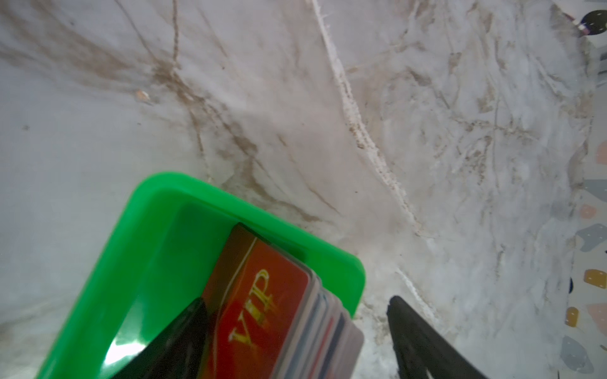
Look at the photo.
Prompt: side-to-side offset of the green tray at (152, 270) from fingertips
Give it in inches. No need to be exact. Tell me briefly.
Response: 3 in left, more or less.

